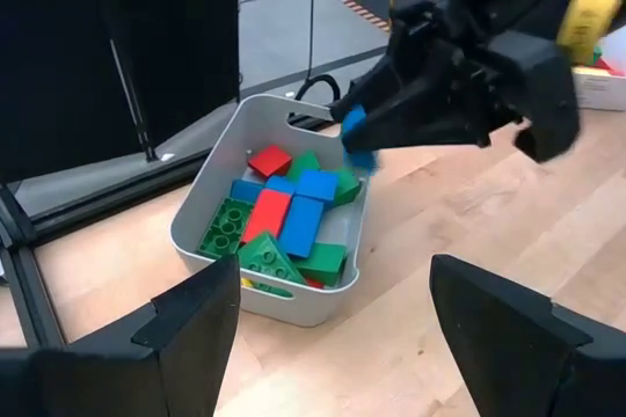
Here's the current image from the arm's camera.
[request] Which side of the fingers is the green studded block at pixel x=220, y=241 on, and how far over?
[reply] About 0.082 meters left, I think.
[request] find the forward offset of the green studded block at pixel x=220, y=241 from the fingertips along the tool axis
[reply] About 0.210 meters along the axis.
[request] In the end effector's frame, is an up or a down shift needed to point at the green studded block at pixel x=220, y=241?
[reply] Go down.
